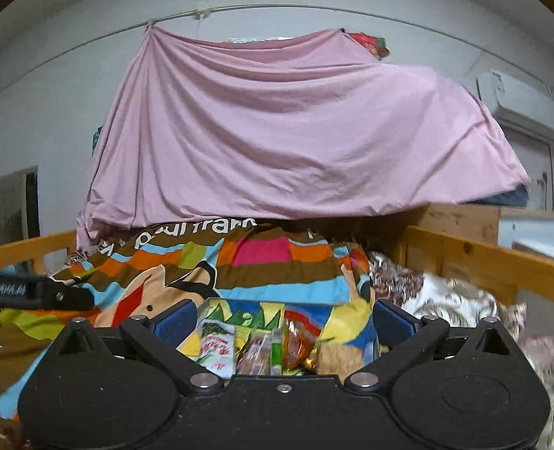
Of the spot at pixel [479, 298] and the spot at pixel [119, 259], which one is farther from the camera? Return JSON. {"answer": "spot at pixel [119, 259]"}
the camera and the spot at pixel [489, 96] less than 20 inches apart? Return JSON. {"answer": false}
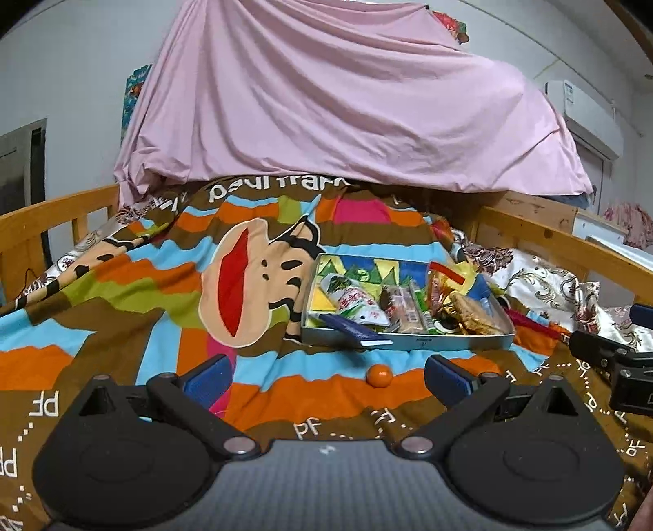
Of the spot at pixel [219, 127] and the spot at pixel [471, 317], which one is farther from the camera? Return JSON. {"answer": "spot at pixel [219, 127]"}
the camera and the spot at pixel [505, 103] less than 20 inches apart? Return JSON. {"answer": false}
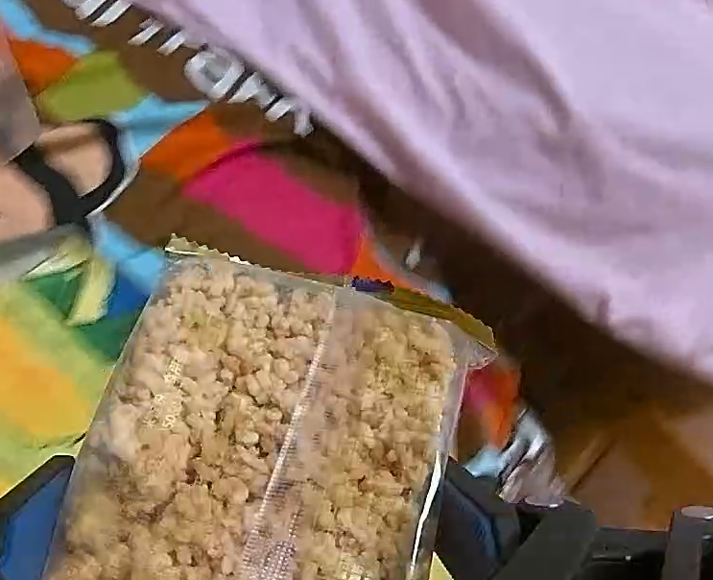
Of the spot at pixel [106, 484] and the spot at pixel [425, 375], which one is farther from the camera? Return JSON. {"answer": "spot at pixel [425, 375]"}
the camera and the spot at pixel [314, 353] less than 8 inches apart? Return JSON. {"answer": true}
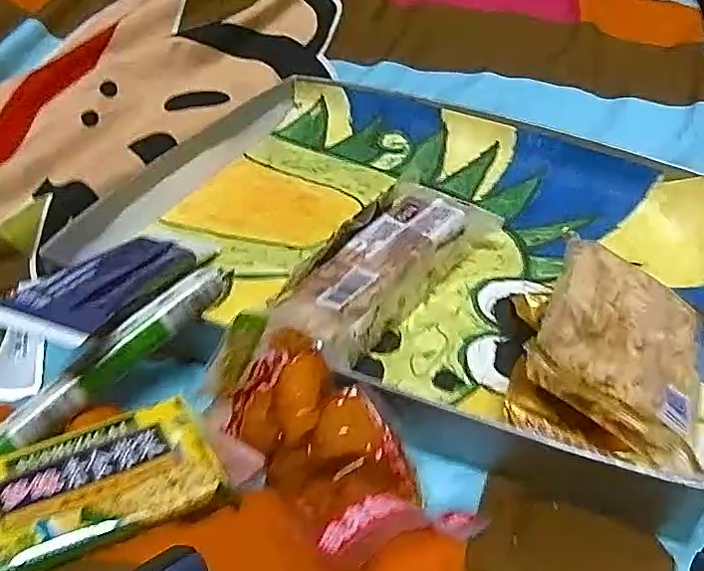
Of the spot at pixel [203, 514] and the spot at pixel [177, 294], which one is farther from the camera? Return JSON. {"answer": "spot at pixel [177, 294]"}
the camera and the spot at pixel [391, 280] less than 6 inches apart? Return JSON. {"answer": false}
